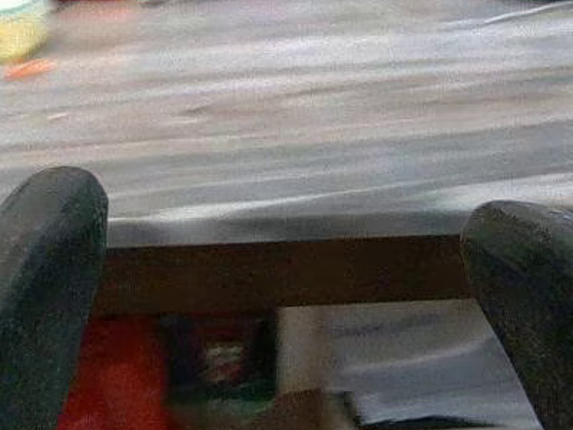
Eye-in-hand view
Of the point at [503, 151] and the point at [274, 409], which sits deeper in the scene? Probably the point at [274, 409].
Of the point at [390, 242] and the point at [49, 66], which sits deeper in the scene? Probably the point at [49, 66].
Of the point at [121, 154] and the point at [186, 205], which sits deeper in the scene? Probably the point at [121, 154].
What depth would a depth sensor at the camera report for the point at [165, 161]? Approximately 30.9 cm.
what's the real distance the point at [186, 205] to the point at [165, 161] Roughly 4.8 cm.
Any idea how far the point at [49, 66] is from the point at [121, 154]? Estimated: 17.5 cm.
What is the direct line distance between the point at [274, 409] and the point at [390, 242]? About 85.1 cm, straight-line.
